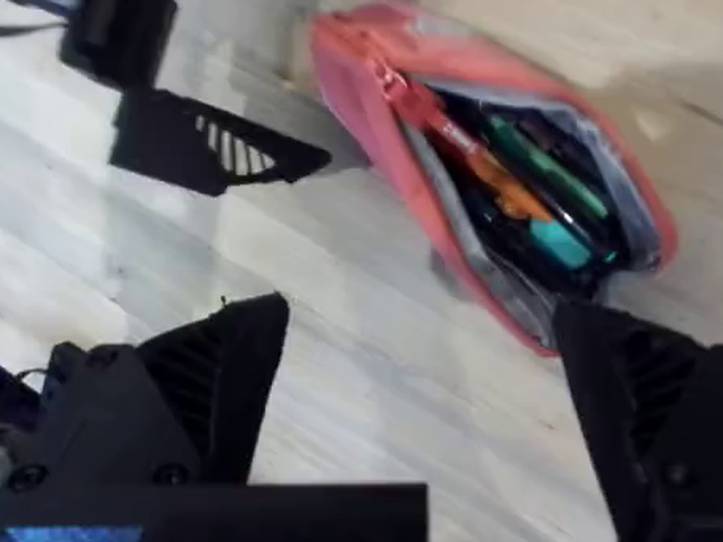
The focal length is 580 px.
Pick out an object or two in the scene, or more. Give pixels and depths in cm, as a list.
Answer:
- orange pen [494, 172]: 29.8 cm

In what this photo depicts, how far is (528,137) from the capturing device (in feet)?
0.953

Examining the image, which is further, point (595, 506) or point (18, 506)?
point (595, 506)

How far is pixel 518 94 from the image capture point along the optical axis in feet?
0.816

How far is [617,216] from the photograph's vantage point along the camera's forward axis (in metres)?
0.287

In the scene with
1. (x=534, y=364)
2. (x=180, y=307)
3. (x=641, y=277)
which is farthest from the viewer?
(x=180, y=307)

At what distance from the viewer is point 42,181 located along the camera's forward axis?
19.87 inches

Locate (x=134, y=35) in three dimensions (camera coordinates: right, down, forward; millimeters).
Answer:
(-103, -107, 276)

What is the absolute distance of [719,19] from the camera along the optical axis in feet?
0.932

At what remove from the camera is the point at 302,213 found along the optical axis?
1.349 feet

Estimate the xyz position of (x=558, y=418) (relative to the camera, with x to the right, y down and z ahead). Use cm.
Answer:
(12.7, 9.6, 36.6)

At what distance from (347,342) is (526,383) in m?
0.129

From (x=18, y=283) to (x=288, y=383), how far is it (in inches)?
10.81

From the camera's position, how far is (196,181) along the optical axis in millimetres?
288

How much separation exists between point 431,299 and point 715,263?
0.171 m

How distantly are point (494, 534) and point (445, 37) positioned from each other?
329 millimetres

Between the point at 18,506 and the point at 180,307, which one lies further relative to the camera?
the point at 180,307

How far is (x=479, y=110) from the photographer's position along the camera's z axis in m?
0.286
